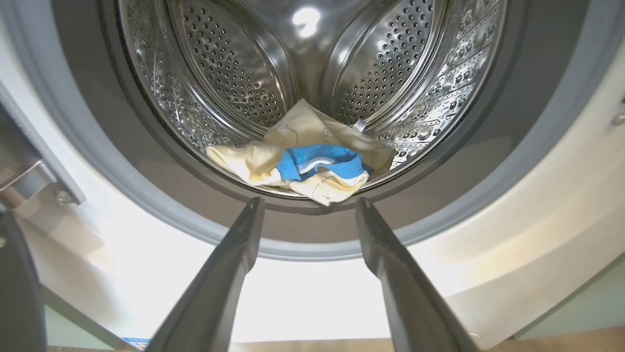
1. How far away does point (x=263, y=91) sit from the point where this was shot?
0.492 metres
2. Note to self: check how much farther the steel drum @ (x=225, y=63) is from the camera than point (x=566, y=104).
0.325 metres
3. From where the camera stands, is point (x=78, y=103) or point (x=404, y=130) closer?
point (x=78, y=103)
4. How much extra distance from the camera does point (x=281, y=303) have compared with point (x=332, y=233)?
0.047 metres
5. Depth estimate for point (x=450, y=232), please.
0.214 metres
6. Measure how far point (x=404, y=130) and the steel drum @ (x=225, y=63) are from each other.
0.366 metres
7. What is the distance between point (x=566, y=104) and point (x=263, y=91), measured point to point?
0.452 metres
